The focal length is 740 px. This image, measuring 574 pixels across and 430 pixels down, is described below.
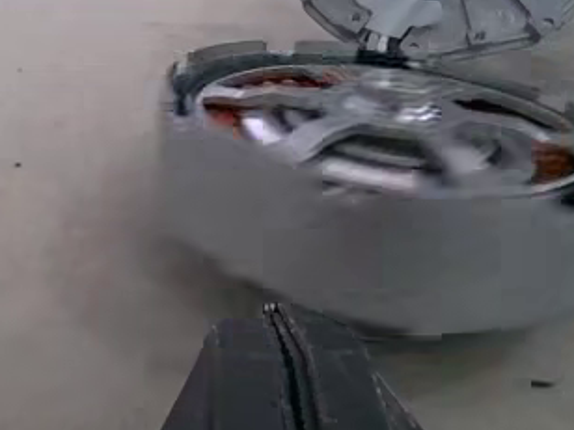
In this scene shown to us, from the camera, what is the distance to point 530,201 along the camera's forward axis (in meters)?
0.118

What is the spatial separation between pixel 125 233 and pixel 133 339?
32mm

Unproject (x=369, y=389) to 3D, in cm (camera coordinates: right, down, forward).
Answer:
(0.8, 1.7, 7.0)

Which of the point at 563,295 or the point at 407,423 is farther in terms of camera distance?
the point at 563,295

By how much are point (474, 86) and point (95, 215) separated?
8.5 centimetres

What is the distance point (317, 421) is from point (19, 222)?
0.112 m

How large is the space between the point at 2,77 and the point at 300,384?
0.182 metres

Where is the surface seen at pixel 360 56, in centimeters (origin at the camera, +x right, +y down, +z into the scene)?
(1.6, -3.5, 16.7)

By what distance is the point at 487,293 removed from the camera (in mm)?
121

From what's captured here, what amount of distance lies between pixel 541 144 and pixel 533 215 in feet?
0.078

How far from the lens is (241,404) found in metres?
0.069

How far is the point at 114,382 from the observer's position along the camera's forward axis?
4.78 inches

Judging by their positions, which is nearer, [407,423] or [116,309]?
[407,423]

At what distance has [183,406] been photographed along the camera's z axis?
7.4cm

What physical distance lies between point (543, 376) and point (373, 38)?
95mm

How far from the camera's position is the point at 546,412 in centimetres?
11.9

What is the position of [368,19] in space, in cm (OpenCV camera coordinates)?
(1.9, -4.8, 18.6)

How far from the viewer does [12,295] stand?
0.140 metres

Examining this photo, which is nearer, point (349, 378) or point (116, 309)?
point (349, 378)

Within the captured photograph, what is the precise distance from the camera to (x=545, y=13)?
185 mm

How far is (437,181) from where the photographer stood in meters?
0.119
